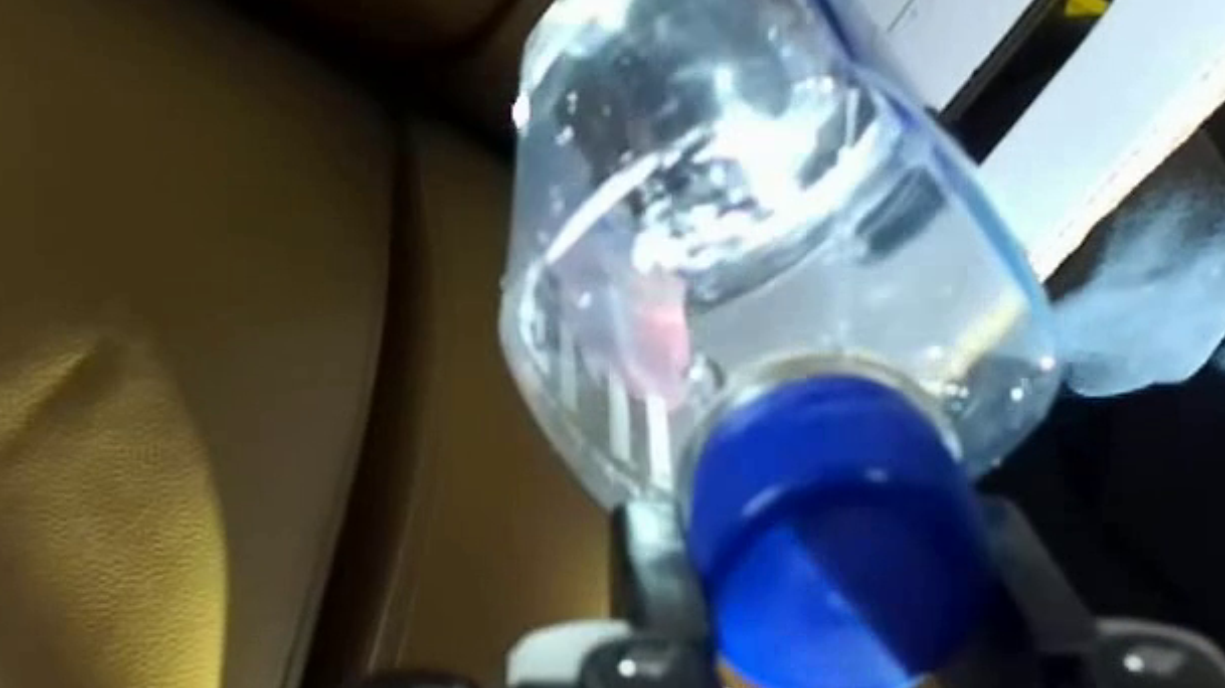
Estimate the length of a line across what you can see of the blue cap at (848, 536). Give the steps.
True span ~ 2.9 cm
Endpoints: (703, 584), (974, 496)
Span in the image = sqrt((974 - 703)**2 + (584 - 496)**2) = 285 px
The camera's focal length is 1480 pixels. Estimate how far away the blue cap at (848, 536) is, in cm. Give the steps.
Depth = focal length * true span / span in the image = 1480 * 2.9 / 285 = 15.1 cm
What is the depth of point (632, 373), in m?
0.18
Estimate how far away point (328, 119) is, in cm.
55.4
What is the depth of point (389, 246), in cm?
52.3
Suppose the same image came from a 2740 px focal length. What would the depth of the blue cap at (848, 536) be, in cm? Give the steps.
Depth = focal length * true span / span in the image = 2740 * 2.9 / 285 = 27.9 cm
